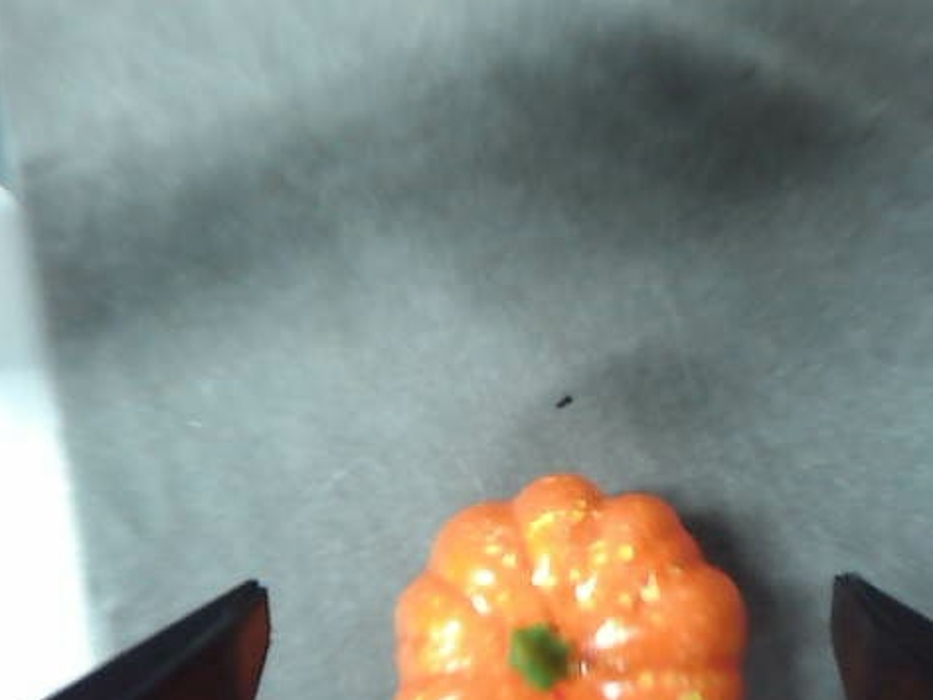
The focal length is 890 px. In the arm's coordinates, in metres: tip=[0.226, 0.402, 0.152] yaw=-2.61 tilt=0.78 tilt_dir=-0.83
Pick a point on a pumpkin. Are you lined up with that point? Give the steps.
Pumpkin: pixel (570, 661)
Going straight down, the gripper lands at: (616, 657)
Gap right in the image: about -0.011 m
Gap up in the image: about -0.001 m
Image right, in the arm's axes = (cos(yaw), sin(yaw)) = (cos(-2.61), sin(-2.61)) = (-0.862, -0.507)
Image up, in the arm's axes = (-sin(yaw), cos(yaw)) = (0.507, -0.862)
Move = gap right * image right + gap up * image up = -0.011 * (-0.862, -0.507) + (-0.001) * (0.507, -0.862) = (0.009, 0.006) m
Target = tip + move = (0.226, 0.402) + (0.009, 0.006) = (0.235, 0.408) m
Length of the move = sqrt(0.009^2 + 0.006^2) = 0.011 m
Lined up (within 0.02 m)? 0.011 < 0.02, so yes
